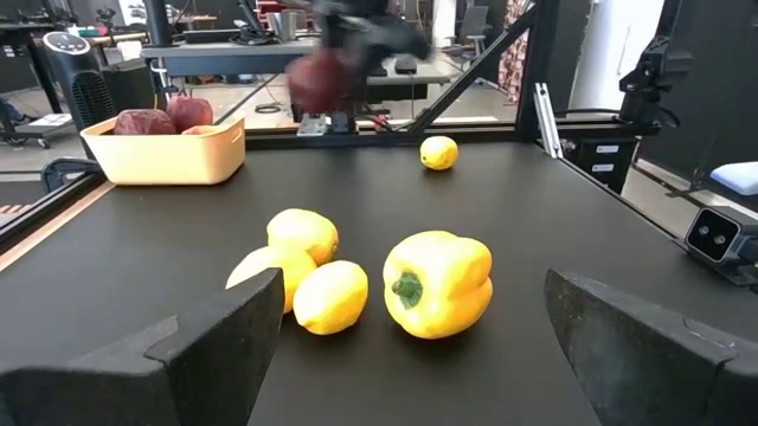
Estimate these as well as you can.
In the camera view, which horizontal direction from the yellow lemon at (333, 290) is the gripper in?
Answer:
Right.
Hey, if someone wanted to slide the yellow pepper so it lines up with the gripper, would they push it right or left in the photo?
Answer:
Left.
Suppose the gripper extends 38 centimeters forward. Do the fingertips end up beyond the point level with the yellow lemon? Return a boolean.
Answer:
True
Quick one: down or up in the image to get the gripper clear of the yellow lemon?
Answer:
Up.
